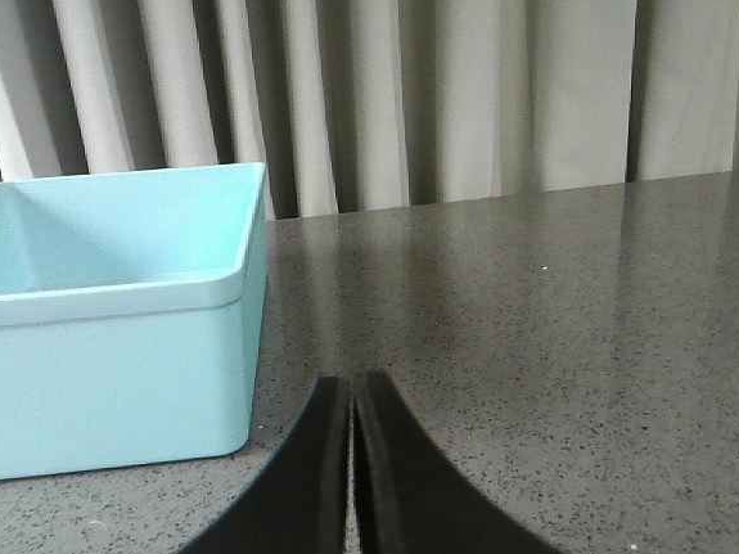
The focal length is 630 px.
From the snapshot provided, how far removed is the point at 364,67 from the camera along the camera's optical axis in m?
0.71

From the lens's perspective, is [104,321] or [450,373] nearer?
[104,321]

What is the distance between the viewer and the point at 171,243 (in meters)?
0.59

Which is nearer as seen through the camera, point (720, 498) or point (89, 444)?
point (720, 498)

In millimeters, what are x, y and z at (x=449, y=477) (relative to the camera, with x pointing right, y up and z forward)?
(10, -25, 80)

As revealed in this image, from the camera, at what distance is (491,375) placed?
39.2cm

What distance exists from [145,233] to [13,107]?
9.63 inches

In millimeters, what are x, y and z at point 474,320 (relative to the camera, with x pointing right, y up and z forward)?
(78, -32, 468)

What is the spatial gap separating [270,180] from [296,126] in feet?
0.25

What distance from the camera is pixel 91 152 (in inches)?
28.10

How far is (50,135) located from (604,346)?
24.76 inches

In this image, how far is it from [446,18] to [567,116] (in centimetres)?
19.3

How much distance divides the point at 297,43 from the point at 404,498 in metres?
0.68

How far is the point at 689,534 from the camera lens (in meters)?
0.27

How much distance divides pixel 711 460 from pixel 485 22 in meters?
0.55

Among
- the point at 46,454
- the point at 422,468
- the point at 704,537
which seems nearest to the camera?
the point at 422,468

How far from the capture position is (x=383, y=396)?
10.5 centimetres

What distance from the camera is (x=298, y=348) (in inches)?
17.34

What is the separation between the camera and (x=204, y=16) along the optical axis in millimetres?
698

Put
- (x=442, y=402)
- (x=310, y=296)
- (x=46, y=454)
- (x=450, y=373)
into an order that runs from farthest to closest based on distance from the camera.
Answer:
(x=310, y=296), (x=450, y=373), (x=442, y=402), (x=46, y=454)

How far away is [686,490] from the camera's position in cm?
29.0

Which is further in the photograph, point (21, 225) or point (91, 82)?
point (91, 82)

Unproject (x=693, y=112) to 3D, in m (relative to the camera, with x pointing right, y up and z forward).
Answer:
(0.398, 0.203, 0.779)
